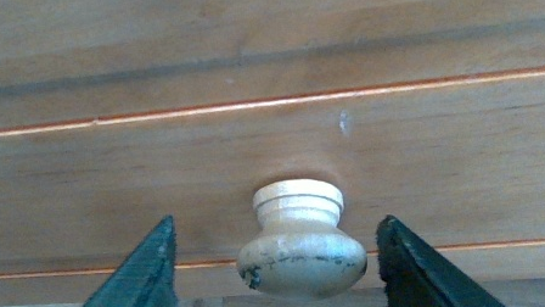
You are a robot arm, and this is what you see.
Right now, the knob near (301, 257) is 1.1 centimeters from the gripper tips.
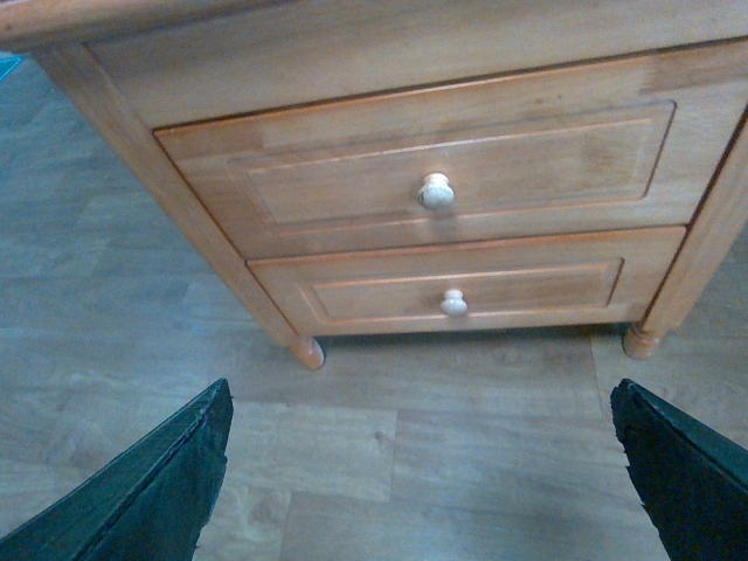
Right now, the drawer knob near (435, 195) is 23.8 centimeters from the gripper tips.
